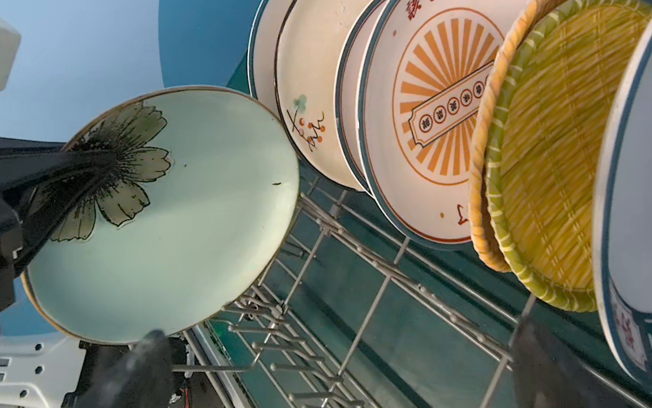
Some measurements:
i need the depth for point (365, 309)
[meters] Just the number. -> 0.420
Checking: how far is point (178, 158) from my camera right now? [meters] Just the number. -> 0.279
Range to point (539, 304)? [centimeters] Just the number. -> 32.7
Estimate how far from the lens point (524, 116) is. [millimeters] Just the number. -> 212
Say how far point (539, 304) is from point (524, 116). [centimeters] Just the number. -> 17.5
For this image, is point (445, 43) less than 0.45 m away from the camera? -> Yes.
